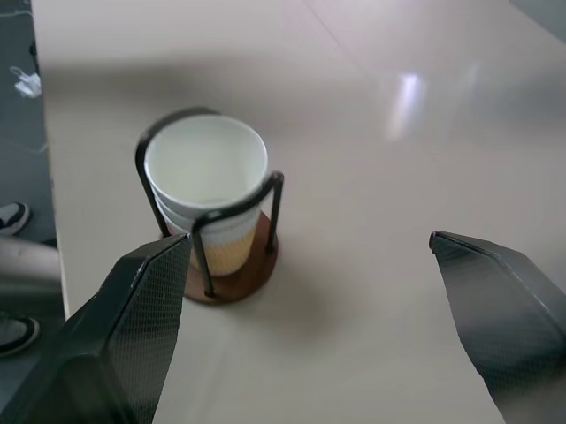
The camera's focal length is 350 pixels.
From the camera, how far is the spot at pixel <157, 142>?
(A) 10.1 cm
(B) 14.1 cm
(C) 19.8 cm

(C) 19.8 cm

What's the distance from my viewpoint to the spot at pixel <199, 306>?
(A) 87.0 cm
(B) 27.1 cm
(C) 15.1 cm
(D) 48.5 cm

(B) 27.1 cm

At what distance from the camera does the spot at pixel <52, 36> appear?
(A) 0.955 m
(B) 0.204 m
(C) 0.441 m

(C) 0.441 m

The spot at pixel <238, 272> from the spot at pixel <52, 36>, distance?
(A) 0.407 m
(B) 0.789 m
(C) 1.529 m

(A) 0.407 m

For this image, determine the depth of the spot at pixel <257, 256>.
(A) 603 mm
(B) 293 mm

(B) 293 mm

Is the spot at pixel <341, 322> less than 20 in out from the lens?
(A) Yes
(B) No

(A) Yes

